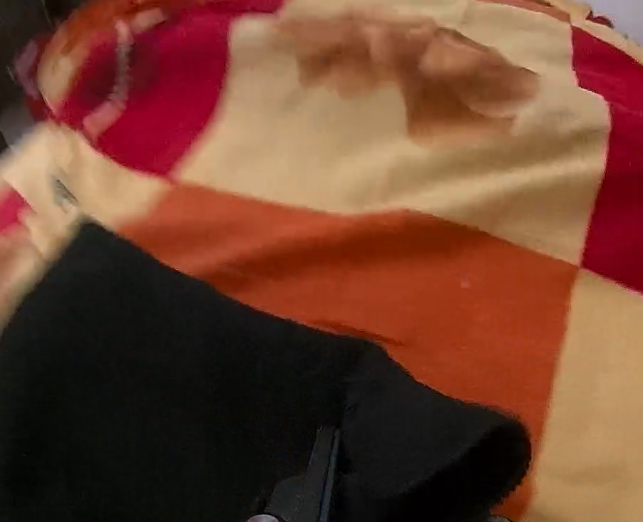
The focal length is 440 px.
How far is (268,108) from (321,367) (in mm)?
204

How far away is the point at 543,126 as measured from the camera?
0.673 feet

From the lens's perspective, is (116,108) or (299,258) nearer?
(299,258)

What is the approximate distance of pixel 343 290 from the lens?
20.8cm

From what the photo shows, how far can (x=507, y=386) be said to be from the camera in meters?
0.172

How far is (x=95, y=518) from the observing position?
12.2 centimetres

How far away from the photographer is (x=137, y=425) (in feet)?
0.443

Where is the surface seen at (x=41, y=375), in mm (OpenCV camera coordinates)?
(-110, 39, 142)

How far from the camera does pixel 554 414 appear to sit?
16.2cm

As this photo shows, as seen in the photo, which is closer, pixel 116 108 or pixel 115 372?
pixel 115 372

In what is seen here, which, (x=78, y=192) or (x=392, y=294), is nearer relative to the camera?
(x=392, y=294)

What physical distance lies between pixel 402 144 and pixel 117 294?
0.539ft

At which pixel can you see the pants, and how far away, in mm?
(136,396), 140 mm

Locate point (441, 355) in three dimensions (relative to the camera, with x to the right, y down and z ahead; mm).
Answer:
(53, 41, 185)

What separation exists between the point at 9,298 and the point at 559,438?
0.315 meters

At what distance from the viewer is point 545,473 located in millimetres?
146

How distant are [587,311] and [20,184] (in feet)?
1.357

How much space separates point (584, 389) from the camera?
16.6cm
